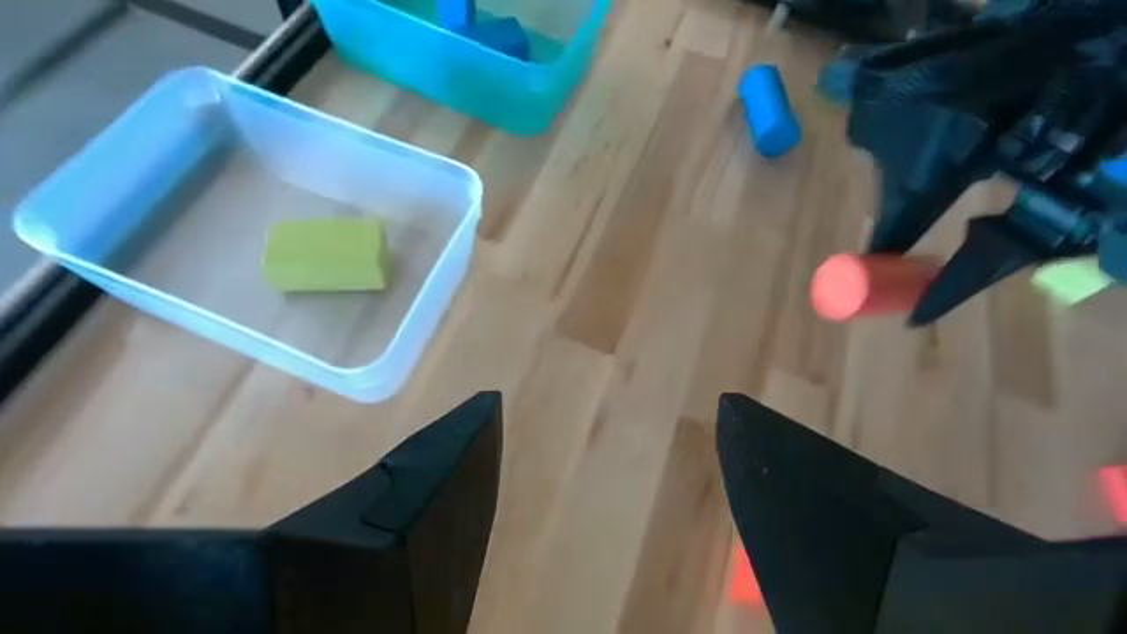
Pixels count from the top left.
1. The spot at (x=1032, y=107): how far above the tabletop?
6.8 inches
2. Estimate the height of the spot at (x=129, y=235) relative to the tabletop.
0.6 inches
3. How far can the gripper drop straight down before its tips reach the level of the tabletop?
7.6 inches
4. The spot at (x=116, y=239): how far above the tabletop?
0.8 inches
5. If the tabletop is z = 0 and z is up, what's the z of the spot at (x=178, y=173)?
0.9 inches
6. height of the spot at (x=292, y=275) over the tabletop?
0.8 inches
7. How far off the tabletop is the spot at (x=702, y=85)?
0.0 inches
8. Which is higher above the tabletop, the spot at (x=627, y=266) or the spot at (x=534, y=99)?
the spot at (x=534, y=99)
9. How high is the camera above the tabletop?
11.7 inches
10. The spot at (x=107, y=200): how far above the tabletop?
1.7 inches
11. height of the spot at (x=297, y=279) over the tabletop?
0.6 inches
